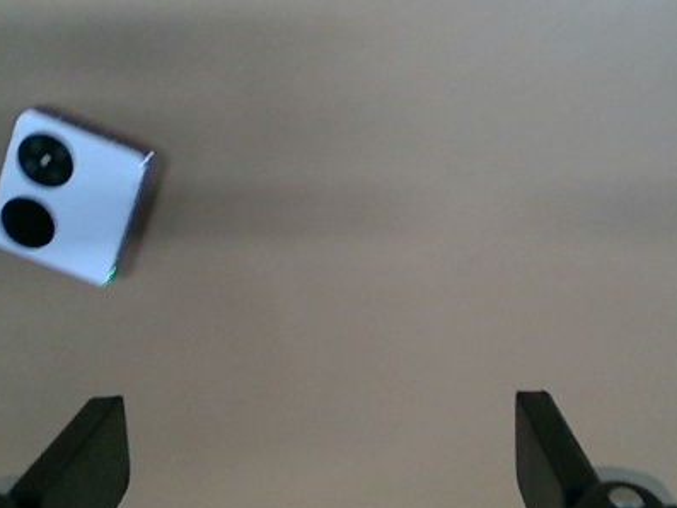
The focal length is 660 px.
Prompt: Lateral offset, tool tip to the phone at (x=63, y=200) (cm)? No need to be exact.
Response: 15 cm left

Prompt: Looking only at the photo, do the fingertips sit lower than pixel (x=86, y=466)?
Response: no

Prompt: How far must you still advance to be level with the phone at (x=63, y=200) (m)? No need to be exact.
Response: 0.20 m

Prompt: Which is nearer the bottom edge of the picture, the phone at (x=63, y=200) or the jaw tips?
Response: the jaw tips

